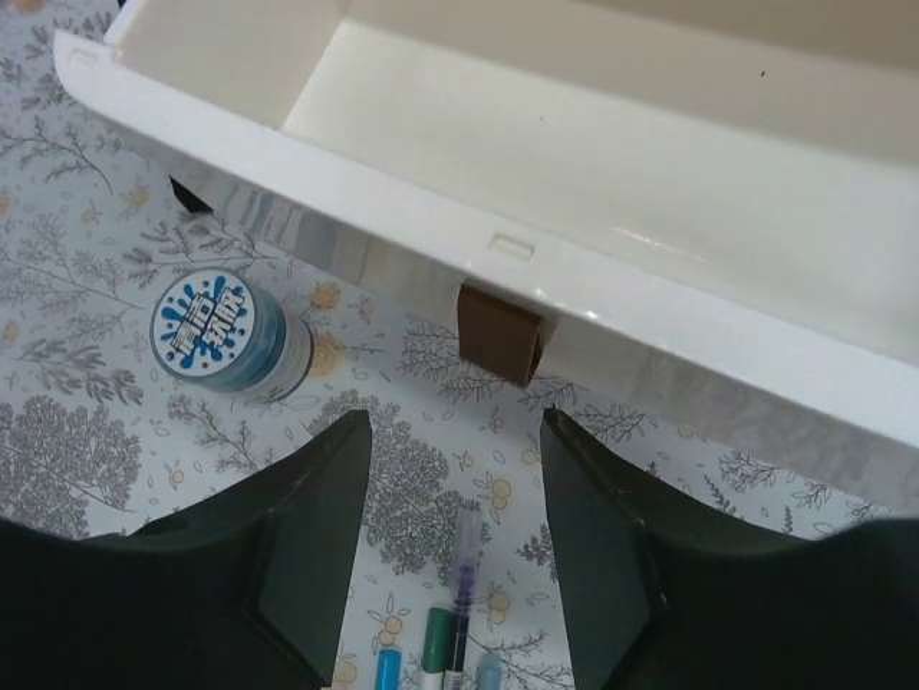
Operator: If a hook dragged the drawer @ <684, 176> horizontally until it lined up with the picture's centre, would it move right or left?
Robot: left
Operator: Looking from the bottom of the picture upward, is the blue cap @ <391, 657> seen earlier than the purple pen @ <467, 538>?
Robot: yes
